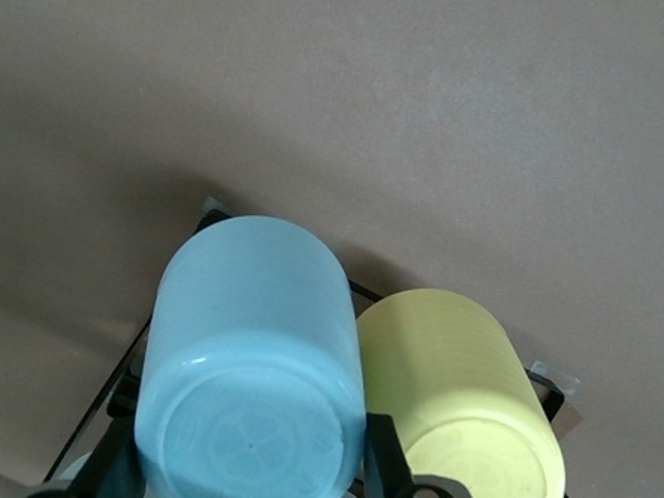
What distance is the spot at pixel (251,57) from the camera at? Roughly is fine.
29 cm

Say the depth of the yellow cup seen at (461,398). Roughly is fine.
19 cm

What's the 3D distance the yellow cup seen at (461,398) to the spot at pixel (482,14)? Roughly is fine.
20 cm

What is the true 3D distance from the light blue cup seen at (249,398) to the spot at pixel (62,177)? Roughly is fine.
22 cm

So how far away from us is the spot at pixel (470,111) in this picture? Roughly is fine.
31 cm

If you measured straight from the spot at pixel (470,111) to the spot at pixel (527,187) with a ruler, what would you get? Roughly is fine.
5 cm

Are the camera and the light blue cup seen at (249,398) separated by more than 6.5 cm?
yep

